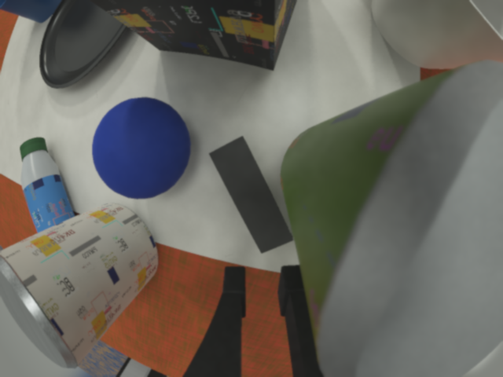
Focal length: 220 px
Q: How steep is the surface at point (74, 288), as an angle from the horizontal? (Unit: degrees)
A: 90
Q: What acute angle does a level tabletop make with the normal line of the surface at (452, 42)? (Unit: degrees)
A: 5
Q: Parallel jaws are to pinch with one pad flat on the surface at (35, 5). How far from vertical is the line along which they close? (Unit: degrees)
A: 89
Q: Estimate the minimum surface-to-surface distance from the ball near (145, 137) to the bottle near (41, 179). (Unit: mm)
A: 82
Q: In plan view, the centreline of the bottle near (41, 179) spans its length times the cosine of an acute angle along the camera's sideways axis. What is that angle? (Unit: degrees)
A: 69
